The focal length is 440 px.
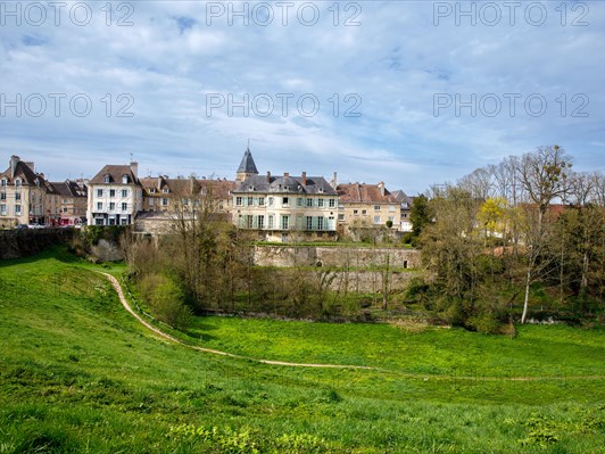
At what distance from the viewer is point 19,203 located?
63.6 metres

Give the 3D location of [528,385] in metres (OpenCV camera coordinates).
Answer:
(10.29, 7.21, 19.90)

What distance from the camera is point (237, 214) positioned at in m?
56.5

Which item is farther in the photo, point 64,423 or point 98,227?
point 98,227

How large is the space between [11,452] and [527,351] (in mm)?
27842

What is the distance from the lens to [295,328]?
30.9m

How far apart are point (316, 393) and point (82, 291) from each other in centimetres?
2274

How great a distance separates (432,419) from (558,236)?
31.2 metres

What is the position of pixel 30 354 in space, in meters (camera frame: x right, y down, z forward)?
(-7.53, 3.53, 12.54)

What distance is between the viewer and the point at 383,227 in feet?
195

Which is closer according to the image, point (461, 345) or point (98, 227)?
point (461, 345)

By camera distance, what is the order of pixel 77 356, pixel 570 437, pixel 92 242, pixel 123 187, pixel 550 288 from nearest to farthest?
pixel 570 437, pixel 77 356, pixel 550 288, pixel 92 242, pixel 123 187

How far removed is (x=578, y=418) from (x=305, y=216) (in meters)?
46.4

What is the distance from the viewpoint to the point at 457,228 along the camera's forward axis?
3399 cm

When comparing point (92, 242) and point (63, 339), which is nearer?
point (63, 339)

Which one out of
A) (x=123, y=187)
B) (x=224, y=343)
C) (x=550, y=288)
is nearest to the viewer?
(x=224, y=343)

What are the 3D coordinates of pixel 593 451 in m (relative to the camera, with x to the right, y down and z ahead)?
(4.96, 3.83, 7.41)

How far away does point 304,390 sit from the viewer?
13.6 metres

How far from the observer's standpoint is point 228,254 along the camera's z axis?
1403 inches

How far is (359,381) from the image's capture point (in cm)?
1891

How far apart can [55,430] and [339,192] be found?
2633 inches

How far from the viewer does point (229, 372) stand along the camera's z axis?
1750 centimetres

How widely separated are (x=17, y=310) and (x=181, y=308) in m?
9.60
